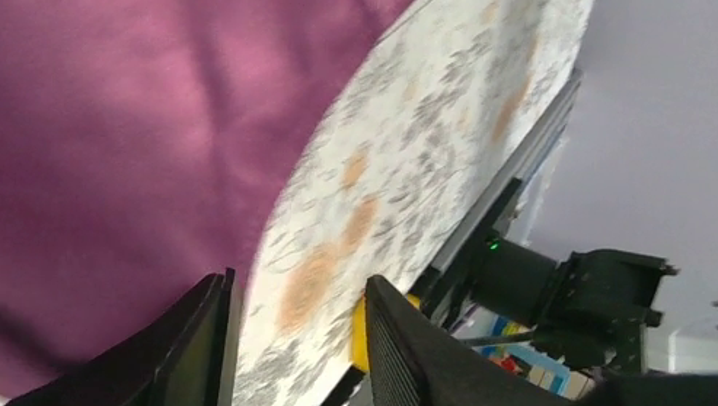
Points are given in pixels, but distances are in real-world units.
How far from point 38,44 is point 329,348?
0.242 m

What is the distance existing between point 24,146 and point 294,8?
0.282 feet

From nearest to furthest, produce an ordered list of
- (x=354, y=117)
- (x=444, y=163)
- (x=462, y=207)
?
1. (x=354, y=117)
2. (x=444, y=163)
3. (x=462, y=207)

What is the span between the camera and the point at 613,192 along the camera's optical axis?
2.636ft

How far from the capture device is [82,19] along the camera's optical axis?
0.351 ft

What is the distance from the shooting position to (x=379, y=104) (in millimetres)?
252

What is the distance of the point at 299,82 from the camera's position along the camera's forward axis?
184 millimetres

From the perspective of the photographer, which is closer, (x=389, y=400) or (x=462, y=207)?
(x=389, y=400)

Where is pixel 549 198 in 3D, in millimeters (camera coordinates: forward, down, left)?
(855, -6, -251)

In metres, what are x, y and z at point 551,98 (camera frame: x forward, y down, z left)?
(0.612, -0.100, -0.181)

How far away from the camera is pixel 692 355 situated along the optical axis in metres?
0.441

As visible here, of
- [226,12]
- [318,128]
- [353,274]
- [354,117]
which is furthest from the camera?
[353,274]

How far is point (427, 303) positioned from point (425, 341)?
0.374 metres

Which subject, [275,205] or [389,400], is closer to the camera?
[389,400]

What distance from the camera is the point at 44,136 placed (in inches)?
4.30

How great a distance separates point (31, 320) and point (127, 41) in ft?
0.200

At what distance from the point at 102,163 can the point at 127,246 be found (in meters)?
0.026

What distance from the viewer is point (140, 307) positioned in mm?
156

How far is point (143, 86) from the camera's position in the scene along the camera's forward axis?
0.417 ft

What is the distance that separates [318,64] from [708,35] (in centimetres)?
59.7

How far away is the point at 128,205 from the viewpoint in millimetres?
137

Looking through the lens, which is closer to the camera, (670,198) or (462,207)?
(462,207)

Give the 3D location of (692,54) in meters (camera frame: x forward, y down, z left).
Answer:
(0.668, -0.152, -0.340)
